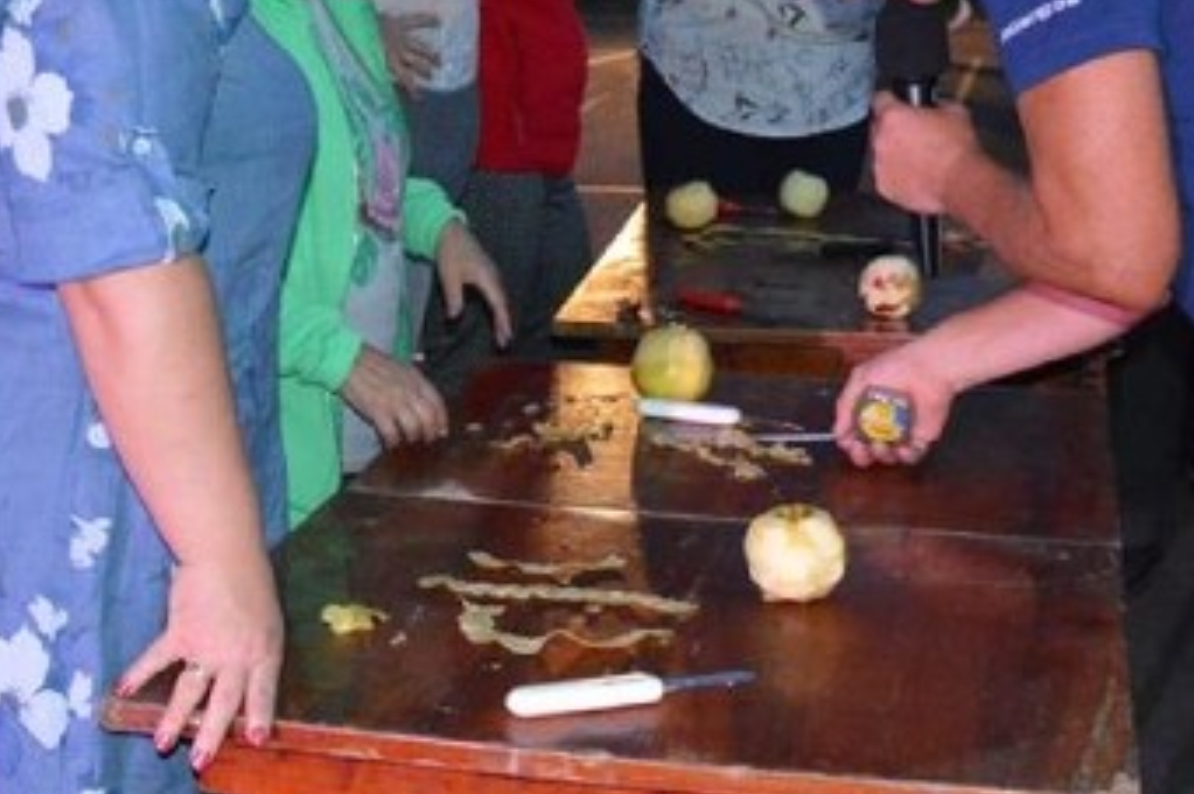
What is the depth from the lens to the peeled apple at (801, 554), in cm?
249.4
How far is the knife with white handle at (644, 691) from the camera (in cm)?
219.3
